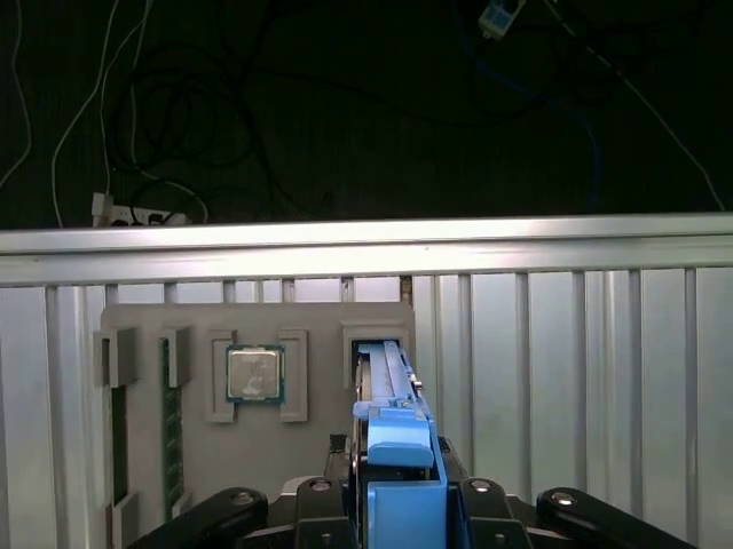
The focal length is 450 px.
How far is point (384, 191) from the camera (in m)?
1.151
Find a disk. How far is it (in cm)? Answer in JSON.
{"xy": [389, 395], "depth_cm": 16.2}
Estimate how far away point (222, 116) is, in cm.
113.5
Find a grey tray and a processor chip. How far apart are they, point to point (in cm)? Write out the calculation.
Grey tray: pixel (207, 459), depth ≈ 29.9 cm
Processor chip: pixel (254, 373), depth ≈ 28.8 cm
Offset across the image ≈ 6.9 cm
Depth offset = 29.9 - 28.8 = 1.1 cm
Distance = sqrt(offset across the image^2 + depth offset^2) = sqrt(6.9^2 + 1.1^2) = 7.0 cm
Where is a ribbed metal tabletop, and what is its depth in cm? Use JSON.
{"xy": [573, 379], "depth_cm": 31.5}
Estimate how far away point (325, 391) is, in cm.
29.9
